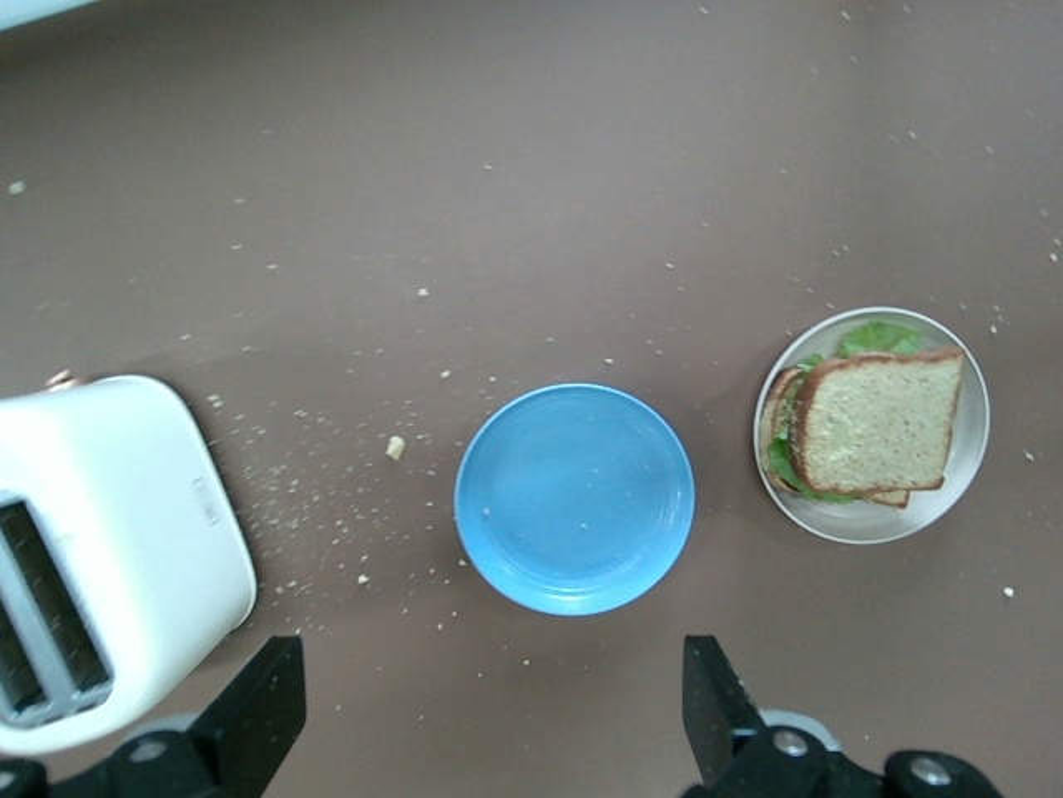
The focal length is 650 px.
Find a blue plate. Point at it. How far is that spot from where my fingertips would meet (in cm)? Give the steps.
Where the fingertips would meet: at (496, 649), depth ≈ 16.4 cm
Blue plate: at (573, 494), depth ≈ 54.7 cm
Forward = object depth - fingertip depth = 54.7 - 16.4 = 38.3 cm
Right of the fingertips ≈ 4.1 cm
Down from the fingertips ≈ 1.3 cm
Distance = sqrt(forward^2 + right^2 + down^2) = sqrt(38.3^2 + 4.1^2 + 1.3^2) = 38.5 cm
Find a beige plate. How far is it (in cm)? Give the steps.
Location: (861, 522)
Edges: (871, 308), (871, 542)
Apparent span = 542 - 308 = 234 px
Real span ≈ 19.9 cm
Depth = focal length * real span / apparent span = 650 * 19.9 / 234 = 55.3 cm
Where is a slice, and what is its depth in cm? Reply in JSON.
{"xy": [872, 414], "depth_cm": 47.9}
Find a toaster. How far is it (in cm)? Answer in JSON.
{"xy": [127, 574], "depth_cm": 40.0}
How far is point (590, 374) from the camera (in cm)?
53.9
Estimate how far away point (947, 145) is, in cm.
51.9
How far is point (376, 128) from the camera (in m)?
0.508
